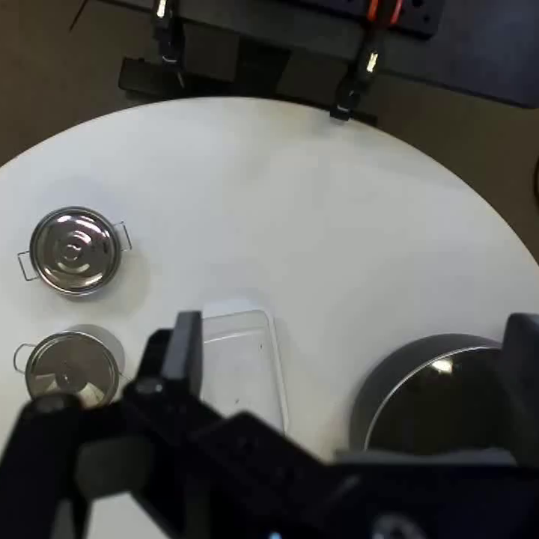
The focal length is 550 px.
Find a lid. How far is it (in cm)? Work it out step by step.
Pixel: (75, 244)
Edge pixels: (43, 218), (107, 281)
Apparent span = sqrt((107 - 43)^2 + (281 - 218)^2) = 90 px
Actual span ≈ 10.2 cm
Depth = focal length * actual span / apparent span = 550 * 10.2 / 90 = 62.3 cm
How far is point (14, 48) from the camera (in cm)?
141.6
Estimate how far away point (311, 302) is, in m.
0.67
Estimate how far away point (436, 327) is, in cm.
67.4
